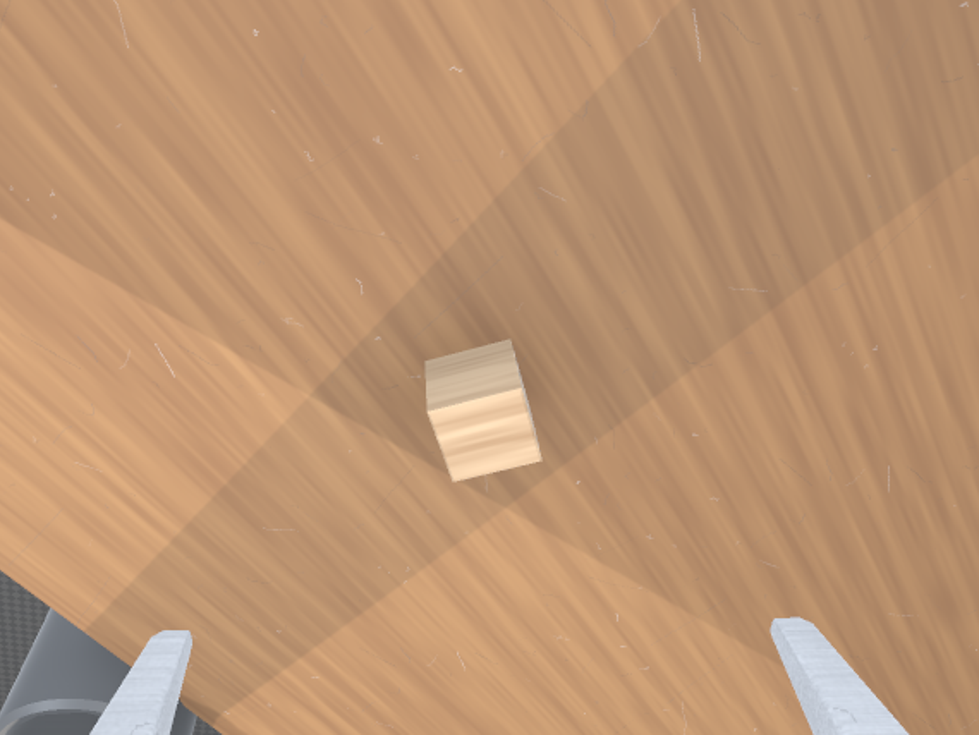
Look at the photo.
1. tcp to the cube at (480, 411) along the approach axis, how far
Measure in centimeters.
Around 11.5 centimeters forward.
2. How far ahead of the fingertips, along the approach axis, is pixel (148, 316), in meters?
About 0.145 meters, forward only.
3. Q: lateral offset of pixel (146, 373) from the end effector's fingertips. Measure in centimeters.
Looks like 10.8 centimeters to the left.
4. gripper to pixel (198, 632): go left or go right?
Looks like left.
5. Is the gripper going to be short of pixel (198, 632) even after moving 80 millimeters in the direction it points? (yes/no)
Yes.
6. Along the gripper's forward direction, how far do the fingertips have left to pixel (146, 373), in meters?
0.145 meters ahead.
